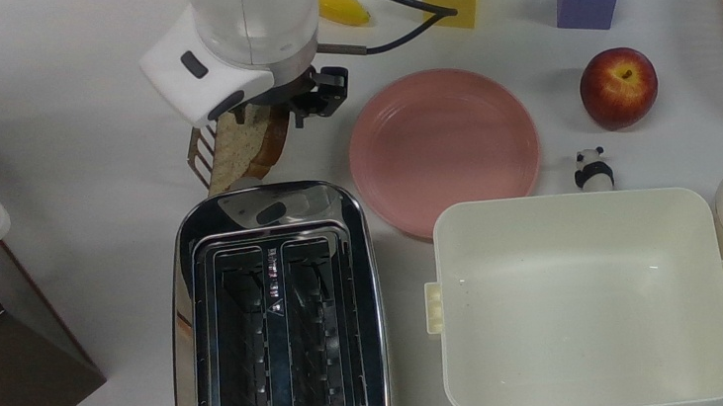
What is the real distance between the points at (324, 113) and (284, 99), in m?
0.089
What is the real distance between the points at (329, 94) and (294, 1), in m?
0.221
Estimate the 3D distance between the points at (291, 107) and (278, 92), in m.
0.081
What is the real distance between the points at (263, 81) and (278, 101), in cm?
7.5
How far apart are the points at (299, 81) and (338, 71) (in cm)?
6.4
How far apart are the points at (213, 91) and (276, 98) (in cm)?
8.2
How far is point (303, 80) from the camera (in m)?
0.714
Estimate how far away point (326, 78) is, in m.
0.762
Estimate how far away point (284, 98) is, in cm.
71.6
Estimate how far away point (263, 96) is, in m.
0.702
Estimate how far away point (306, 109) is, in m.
0.802
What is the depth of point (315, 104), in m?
0.807
